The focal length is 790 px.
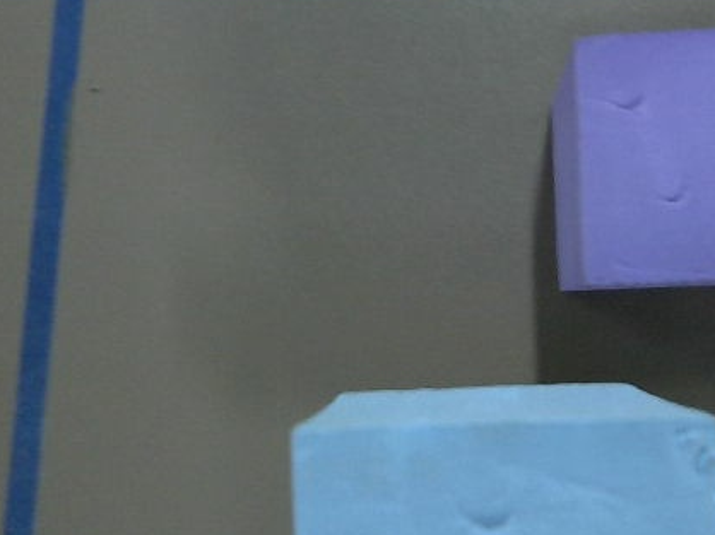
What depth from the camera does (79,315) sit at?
261 mm

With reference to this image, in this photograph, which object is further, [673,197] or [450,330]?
[450,330]

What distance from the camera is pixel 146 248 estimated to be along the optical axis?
259 mm

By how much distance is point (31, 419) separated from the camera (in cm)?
26.1

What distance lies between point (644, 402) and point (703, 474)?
16 millimetres

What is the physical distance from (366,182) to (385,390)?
6.5cm

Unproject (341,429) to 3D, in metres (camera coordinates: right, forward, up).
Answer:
(-0.003, 0.140, -0.028)

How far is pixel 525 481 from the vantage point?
136mm

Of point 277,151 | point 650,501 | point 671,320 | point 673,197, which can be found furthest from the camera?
point 277,151

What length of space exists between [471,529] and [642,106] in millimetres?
104

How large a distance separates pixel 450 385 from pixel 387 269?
41 mm

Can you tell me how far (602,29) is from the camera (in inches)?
9.45

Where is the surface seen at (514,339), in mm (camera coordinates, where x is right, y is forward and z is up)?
(48, 239, -22)

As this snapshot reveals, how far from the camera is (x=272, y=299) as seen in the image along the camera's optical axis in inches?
9.91

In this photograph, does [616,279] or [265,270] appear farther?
[265,270]

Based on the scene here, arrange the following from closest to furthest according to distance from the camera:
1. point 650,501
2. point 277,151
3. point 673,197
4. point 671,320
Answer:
point 650,501, point 673,197, point 671,320, point 277,151

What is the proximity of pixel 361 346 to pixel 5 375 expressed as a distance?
0.11 meters

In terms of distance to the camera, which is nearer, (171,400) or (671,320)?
(671,320)

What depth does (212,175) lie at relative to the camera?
25.7 cm

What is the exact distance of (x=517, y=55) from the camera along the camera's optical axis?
244mm

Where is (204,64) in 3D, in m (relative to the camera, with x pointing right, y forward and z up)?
(-0.050, 0.259, 0.066)

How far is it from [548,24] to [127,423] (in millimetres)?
182

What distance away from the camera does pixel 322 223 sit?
0.822ft
